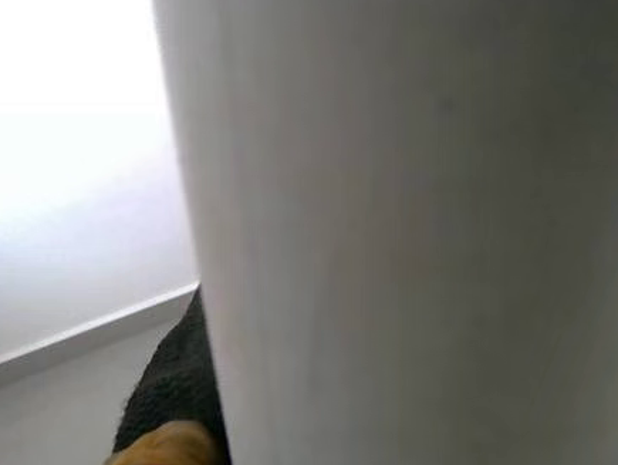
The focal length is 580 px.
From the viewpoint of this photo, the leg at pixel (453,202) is 2.3 inches away.
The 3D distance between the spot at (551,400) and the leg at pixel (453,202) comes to 0.9 inches.
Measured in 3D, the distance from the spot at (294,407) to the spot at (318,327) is 0.5 inches.
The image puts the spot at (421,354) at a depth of 2.5 inches.
